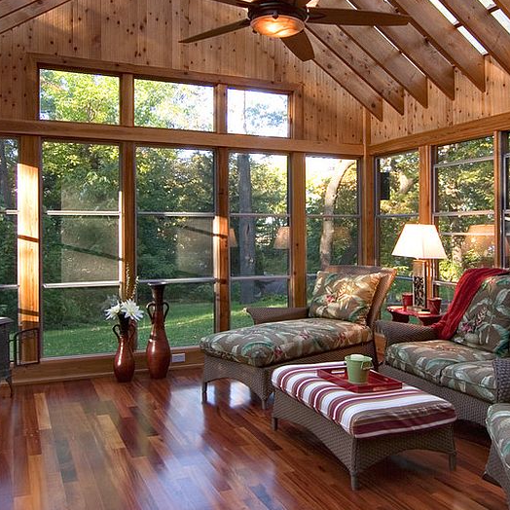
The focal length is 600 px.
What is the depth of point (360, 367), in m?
3.518
